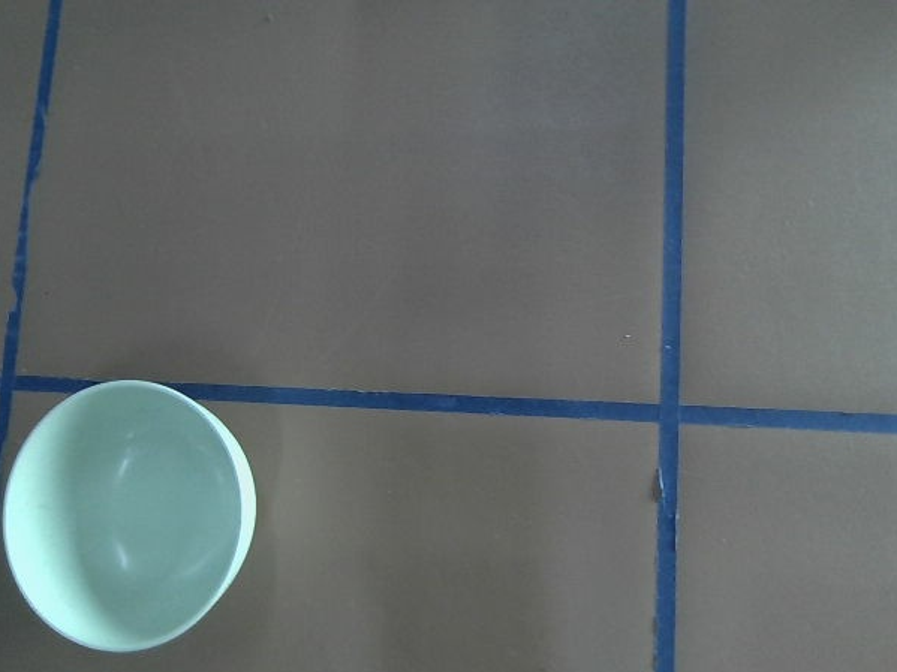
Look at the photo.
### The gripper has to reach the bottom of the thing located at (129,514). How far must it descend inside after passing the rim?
approximately 46mm

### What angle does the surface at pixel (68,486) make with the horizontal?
approximately 60°

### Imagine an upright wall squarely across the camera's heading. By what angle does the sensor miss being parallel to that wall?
approximately 78°

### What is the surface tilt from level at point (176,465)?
approximately 8°

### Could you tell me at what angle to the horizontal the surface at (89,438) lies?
approximately 62°

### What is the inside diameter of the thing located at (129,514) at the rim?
approximately 129mm

